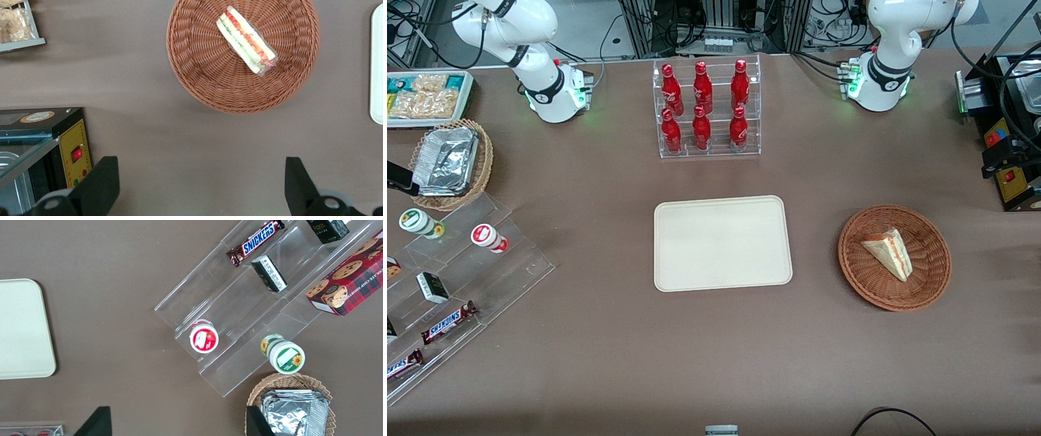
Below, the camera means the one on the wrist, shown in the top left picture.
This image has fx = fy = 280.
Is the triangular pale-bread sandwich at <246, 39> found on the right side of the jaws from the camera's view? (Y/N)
Y
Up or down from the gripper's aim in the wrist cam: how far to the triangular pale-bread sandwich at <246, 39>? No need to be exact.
Should be 2 inches up.
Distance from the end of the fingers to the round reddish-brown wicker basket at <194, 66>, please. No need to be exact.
The gap is 17 inches.
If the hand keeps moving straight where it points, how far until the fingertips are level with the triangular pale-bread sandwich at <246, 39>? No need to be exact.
That'd be 14 inches.
